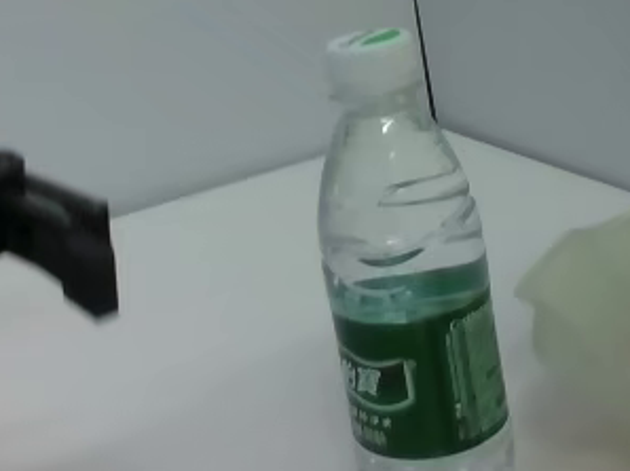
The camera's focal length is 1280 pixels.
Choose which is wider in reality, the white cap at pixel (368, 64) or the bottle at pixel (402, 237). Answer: The bottle
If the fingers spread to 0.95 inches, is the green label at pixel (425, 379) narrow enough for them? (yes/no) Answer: No
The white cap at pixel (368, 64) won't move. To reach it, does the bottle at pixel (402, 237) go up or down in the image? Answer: Up
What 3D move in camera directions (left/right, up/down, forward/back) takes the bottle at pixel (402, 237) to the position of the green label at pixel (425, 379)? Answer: Right 0.3 inches; down 2.0 inches; forward 0.3 inches
